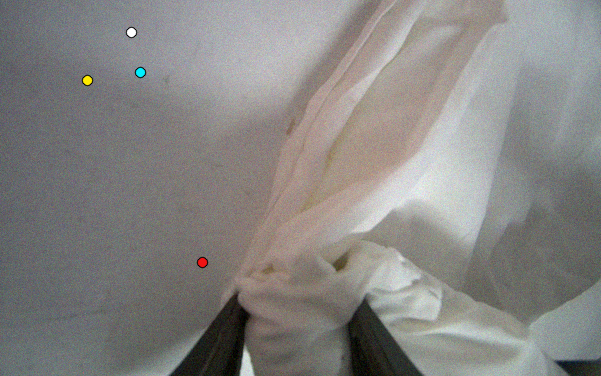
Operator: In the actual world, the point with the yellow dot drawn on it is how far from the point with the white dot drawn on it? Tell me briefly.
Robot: Looks like 2 cm.
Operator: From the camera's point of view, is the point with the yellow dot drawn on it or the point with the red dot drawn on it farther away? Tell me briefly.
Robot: The point with the red dot drawn on it, it's more distant.
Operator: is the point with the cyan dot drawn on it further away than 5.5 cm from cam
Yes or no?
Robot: Yes
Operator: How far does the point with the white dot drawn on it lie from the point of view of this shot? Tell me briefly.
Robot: 7 cm, roughly.
